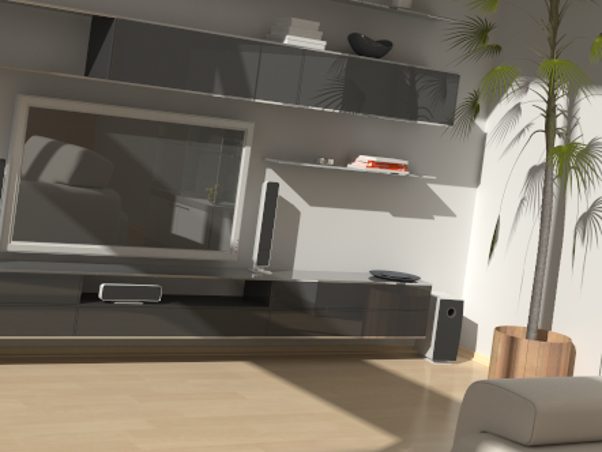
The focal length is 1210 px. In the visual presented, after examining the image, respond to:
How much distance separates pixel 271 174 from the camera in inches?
258

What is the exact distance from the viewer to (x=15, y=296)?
222 inches

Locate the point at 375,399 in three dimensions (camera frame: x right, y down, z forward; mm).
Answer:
(362, 835, 5910)

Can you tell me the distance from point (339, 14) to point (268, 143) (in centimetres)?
82

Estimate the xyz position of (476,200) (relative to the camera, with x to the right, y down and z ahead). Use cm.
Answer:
(106, -15, 726)

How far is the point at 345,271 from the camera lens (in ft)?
22.5

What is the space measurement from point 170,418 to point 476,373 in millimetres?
2192

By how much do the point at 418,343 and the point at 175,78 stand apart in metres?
2.27

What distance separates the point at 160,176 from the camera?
6.13m

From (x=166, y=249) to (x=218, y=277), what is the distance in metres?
0.31

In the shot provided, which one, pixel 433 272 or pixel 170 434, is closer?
pixel 170 434

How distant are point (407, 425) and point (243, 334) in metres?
1.14

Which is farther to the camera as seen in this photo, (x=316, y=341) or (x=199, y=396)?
(x=316, y=341)

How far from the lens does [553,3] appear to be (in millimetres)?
6105

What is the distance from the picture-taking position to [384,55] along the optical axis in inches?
258

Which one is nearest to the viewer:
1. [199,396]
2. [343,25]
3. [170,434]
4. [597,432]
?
[597,432]

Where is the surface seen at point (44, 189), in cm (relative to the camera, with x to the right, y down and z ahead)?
(-120, -18, 585)

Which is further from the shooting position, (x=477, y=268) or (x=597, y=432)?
(x=477, y=268)

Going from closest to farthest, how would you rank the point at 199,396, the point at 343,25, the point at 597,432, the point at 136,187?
1. the point at 597,432
2. the point at 199,396
3. the point at 136,187
4. the point at 343,25

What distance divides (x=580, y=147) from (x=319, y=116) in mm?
1495

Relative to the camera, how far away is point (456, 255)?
725 centimetres

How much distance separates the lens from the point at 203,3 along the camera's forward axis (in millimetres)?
6193

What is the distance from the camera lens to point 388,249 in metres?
7.00
